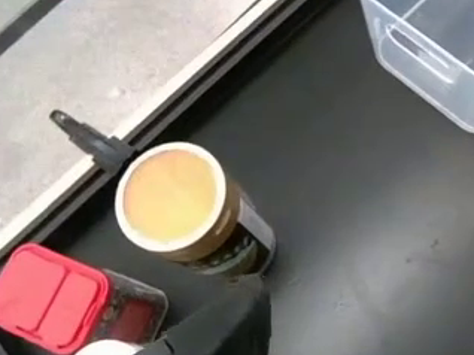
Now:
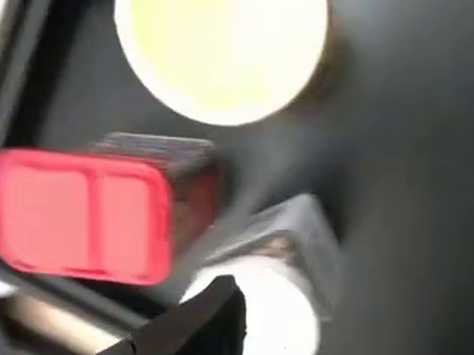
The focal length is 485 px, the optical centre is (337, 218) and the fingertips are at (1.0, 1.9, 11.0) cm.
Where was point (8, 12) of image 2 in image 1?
[81, 180]
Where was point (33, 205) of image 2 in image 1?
[24, 276]
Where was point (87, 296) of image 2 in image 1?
out of view
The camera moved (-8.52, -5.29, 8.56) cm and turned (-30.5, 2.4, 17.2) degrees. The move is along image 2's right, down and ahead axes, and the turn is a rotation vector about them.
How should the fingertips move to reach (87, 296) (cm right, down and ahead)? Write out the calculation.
In image 1: out of view, so can't triangulate
Depth by eye ≈ 28.8 cm
Right of the camera ≈ -15.0 cm
Down from the camera ≈ 4.6 cm
Offset = (right, down, depth) − fingertips = (-15.0, 4.6, 28.8) − (1.0, 1.9, 11.0) = (-16.0, 2.7, 17.8) cm
Between the fingers? no
